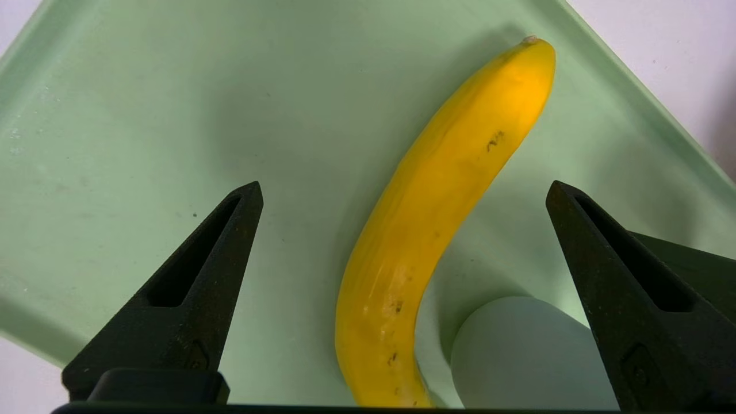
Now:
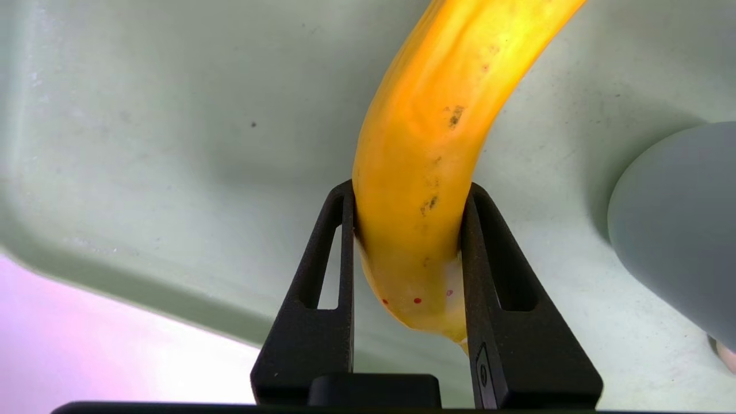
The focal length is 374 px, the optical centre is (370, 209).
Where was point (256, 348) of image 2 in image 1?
hidden
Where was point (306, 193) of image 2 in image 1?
hidden
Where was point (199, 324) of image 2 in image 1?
hidden
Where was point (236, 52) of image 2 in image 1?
[197, 159]
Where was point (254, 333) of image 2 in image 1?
hidden
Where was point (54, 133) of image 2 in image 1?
[11, 178]
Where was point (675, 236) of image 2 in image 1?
[479, 376]
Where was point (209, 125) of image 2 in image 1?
[156, 206]
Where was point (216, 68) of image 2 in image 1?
[177, 166]
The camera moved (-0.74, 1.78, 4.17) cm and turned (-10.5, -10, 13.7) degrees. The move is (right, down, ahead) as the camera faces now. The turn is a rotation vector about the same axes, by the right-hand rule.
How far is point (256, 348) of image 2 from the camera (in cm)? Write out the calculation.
Same point in image 1: hidden, so can't triangulate
Depth by eye ≈ 16.8 cm
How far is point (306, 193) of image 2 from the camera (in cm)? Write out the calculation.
Same point in image 1: hidden, so can't triangulate
Depth by eye ≈ 14.9 cm
